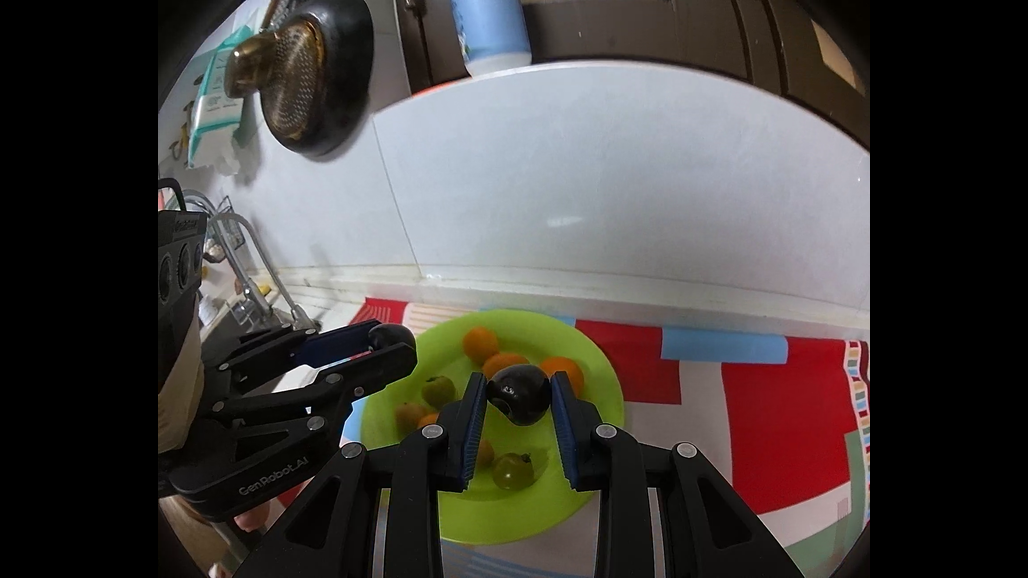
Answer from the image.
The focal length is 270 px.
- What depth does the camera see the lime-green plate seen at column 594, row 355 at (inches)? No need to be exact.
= 9
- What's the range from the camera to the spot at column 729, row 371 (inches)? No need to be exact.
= 8
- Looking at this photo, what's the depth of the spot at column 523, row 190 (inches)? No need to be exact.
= 8
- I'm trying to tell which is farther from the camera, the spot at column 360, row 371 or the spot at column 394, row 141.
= spot at column 394, row 141
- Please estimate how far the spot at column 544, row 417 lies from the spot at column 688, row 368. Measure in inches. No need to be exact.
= 5
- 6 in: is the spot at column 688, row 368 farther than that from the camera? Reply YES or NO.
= YES
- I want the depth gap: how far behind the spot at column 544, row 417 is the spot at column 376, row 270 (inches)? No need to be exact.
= 5
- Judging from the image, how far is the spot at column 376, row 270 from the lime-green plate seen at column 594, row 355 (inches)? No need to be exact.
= 12
